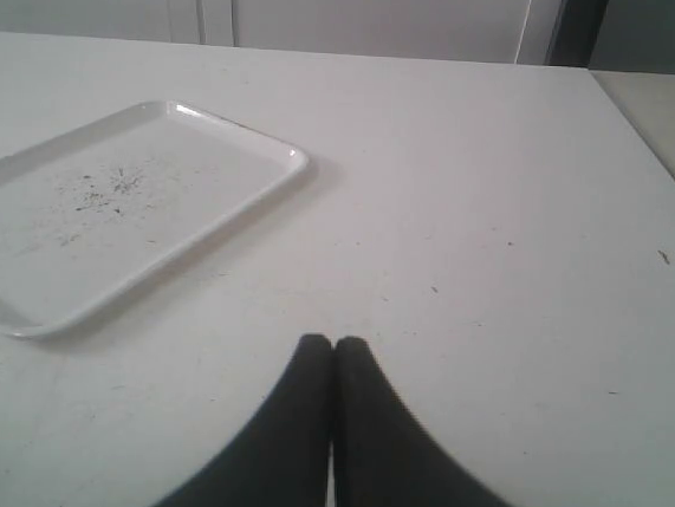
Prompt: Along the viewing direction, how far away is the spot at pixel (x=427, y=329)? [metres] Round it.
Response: roughly 0.34 m

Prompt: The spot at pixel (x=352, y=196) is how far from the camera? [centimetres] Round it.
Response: roughly 45 cm

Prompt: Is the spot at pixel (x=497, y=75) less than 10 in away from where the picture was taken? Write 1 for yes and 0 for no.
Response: 0

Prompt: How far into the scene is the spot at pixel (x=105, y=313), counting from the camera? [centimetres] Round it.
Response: roughly 34 cm

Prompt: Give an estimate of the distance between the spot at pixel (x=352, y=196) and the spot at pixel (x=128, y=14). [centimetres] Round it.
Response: roughly 88 cm

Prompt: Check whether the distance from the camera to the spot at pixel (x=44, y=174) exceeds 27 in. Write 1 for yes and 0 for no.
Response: 0

